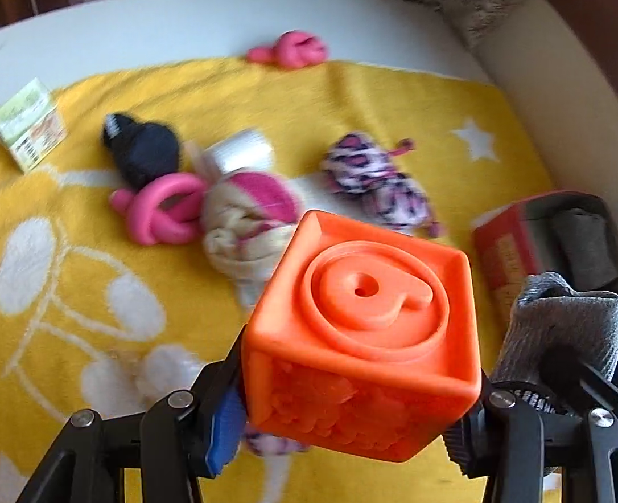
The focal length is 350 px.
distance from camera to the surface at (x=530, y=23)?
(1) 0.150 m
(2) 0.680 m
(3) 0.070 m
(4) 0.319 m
(4) 0.319 m
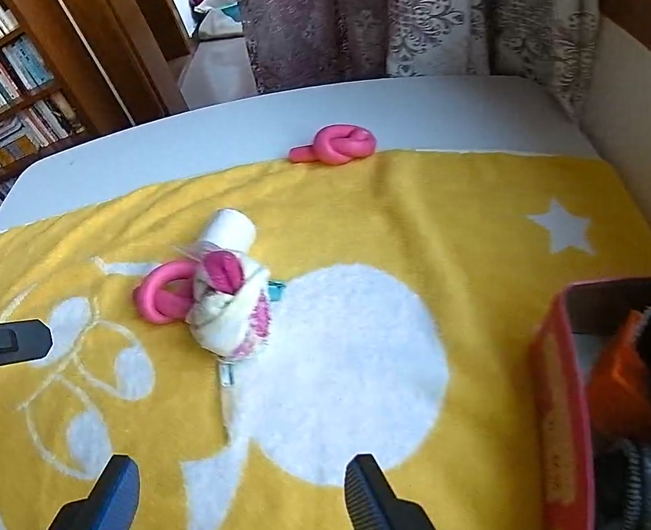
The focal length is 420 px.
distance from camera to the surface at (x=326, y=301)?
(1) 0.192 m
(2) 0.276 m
(2) 0.276 m
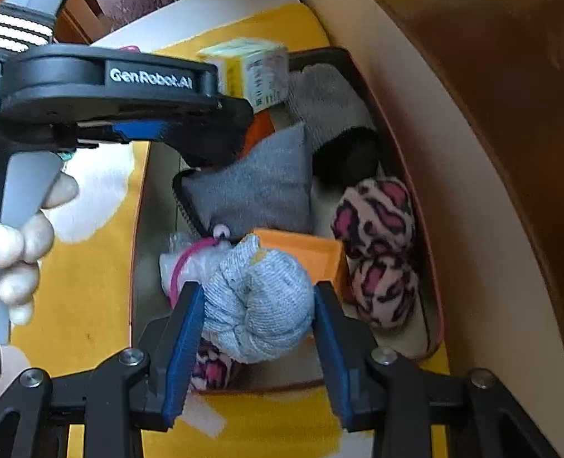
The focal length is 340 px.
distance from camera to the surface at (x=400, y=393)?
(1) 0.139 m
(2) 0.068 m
(2) 0.068 m
